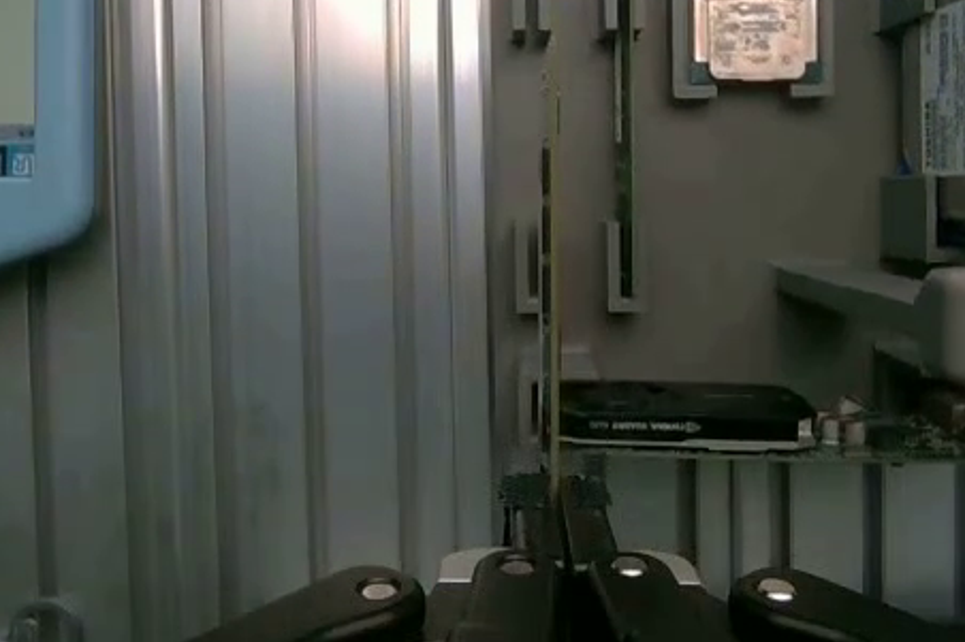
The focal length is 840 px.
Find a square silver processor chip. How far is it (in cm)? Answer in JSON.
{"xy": [756, 15], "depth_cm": 33.4}
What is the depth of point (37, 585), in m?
0.36
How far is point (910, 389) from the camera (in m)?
0.33
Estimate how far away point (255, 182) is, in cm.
35.8
